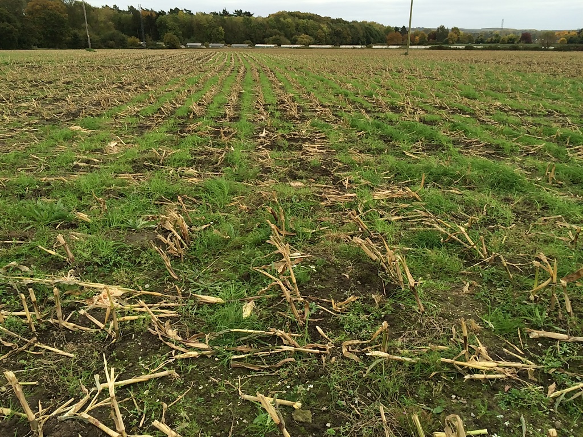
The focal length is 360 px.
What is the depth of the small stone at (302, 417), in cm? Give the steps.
Edges: (292, 416), (312, 416)
True size ≈ 12.6 cm
Size in pixels = 312 − 292 = 20 px
Distance from the camera = focal length × true size / size in pixels = 360 × 12.6 / 20 = 226.8 cm
